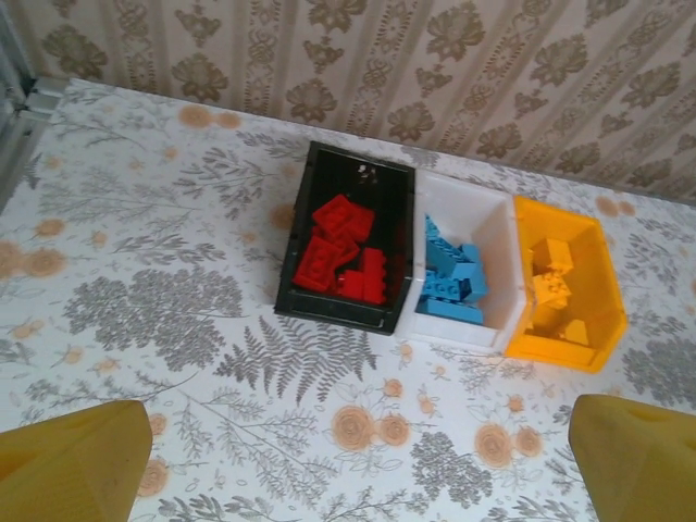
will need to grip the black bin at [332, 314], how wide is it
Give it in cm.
The physical width of the black bin at [332, 314] comes out to 13.0 cm.
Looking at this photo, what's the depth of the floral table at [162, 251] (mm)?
The floral table at [162, 251] sits 431 mm from the camera.
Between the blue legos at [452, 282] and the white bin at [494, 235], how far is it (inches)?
The white bin at [494, 235] and the blue legos at [452, 282] sit about 3.0 in from each other.
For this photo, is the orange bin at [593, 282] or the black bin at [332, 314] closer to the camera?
Of the orange bin at [593, 282] and the black bin at [332, 314], the camera is closer to the black bin.
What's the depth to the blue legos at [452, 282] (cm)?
The distance between the lens and the blue legos at [452, 282] is 47.8 cm.
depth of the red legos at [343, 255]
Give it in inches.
Along the camera's viewing axis, the red legos at [343, 255] is 17.9 in out.
